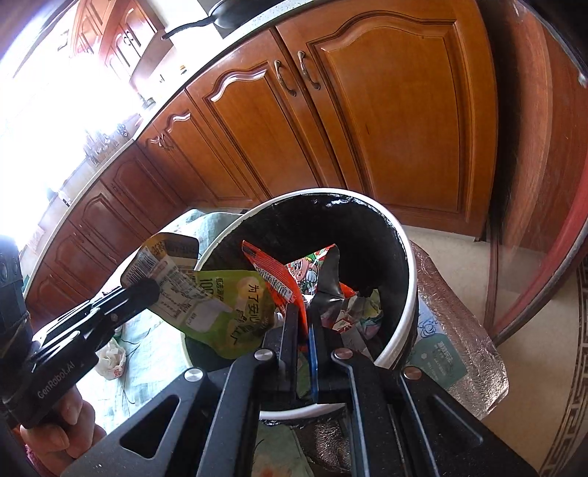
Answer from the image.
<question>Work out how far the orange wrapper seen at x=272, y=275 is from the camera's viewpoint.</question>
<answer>roughly 13.9 centimetres</answer>
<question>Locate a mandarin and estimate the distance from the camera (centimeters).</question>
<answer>No mandarin in view, so I can't say.</answer>
